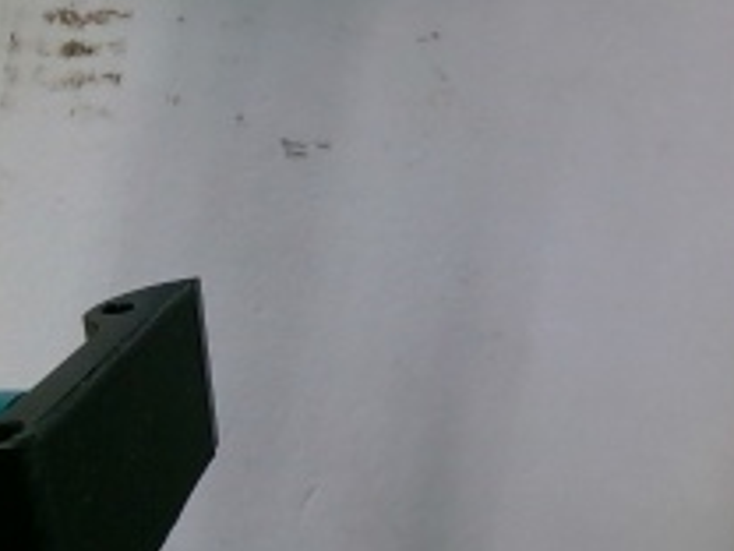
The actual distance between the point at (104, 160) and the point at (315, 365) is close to 0.098 m.
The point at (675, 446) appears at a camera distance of 0.239 m.
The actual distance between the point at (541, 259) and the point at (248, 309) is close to 0.098 m.
